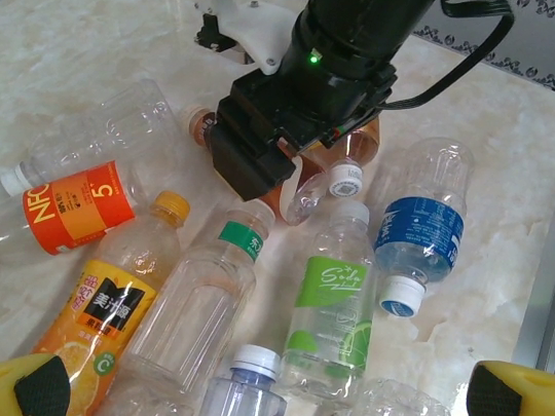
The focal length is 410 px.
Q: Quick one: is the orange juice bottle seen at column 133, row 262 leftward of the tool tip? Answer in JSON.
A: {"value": true}
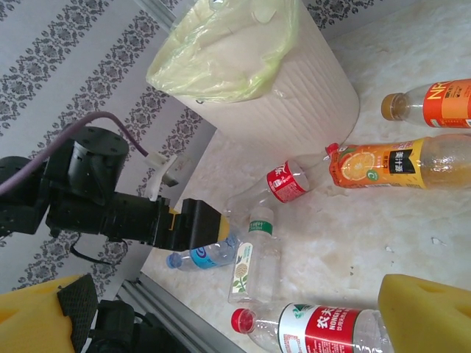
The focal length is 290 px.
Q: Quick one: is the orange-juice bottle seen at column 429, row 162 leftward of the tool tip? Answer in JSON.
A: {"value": false}
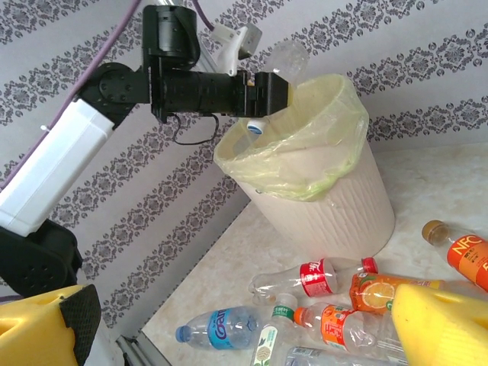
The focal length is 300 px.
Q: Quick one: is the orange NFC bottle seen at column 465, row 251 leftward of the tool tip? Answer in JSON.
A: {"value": false}
